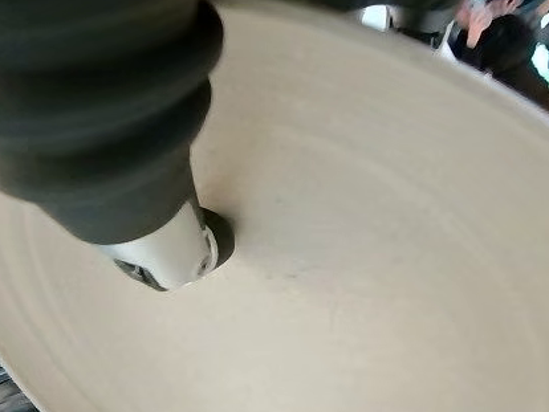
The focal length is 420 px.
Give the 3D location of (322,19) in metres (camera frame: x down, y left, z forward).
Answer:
(-0.027, -0.007, 0.064)

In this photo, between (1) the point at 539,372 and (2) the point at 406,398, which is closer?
(1) the point at 539,372

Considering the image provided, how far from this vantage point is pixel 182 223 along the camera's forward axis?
0.271ft

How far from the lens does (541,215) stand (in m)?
0.073

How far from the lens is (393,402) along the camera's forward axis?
0.135 m

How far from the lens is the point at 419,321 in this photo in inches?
4.48

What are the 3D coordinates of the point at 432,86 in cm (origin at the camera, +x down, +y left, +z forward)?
(-1.8, -2.4, 6.7)

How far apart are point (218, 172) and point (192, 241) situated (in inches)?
0.88

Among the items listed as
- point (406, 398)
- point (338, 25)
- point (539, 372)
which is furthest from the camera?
point (406, 398)

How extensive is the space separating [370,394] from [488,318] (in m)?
0.058

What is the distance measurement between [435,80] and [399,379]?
98 mm

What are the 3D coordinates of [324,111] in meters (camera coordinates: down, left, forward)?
(-0.018, -0.009, 0.080)

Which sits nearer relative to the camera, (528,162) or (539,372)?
(528,162)

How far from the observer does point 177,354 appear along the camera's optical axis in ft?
0.502

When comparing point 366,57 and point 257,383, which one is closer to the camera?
point 366,57

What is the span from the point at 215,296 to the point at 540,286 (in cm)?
9.2

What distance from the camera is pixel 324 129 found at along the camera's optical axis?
84mm

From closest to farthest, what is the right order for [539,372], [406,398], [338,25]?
1. [338,25]
2. [539,372]
3. [406,398]

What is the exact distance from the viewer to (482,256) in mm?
86

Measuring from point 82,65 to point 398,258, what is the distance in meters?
0.082

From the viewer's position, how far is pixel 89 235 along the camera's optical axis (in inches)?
2.66

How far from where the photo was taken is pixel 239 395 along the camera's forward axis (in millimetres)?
159
